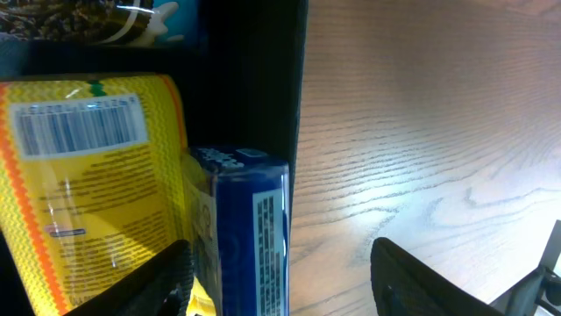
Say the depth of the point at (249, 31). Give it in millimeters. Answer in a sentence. The estimated depth of the point at (249, 31) from the camera is 99 millimeters.
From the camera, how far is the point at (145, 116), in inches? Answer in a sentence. The z-distance from the camera to the point at (145, 116) is 3.2 inches.
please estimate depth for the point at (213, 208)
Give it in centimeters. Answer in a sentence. The point at (213, 208) is at a depth of 7.1 centimeters.
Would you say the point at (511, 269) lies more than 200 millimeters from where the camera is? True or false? true
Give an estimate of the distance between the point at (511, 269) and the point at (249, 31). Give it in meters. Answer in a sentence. The vector from the point at (511, 269) to the point at (249, 31) has a length of 0.645 meters.
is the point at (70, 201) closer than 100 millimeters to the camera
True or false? true
